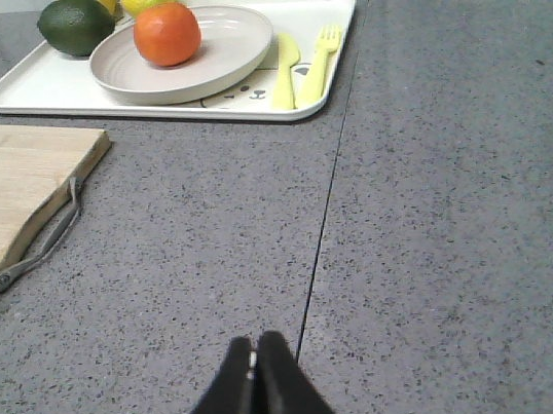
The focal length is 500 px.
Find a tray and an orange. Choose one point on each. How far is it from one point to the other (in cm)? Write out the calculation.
Tray: pixel (52, 82), depth ≈ 57.5 cm
Orange: pixel (167, 30), depth ≈ 51.9 cm
Offset across the image ≈ 14.3 cm
Depth offset = 57.5 - 51.9 = 5.6 cm
Total distance = √(offset across the image² + depth offset²) = √(14.3² + 5.6²) = 15.4 cm
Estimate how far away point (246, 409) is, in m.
0.082
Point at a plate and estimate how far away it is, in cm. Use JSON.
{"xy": [237, 33], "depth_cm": 60.0}
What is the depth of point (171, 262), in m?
0.356
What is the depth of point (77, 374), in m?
0.302
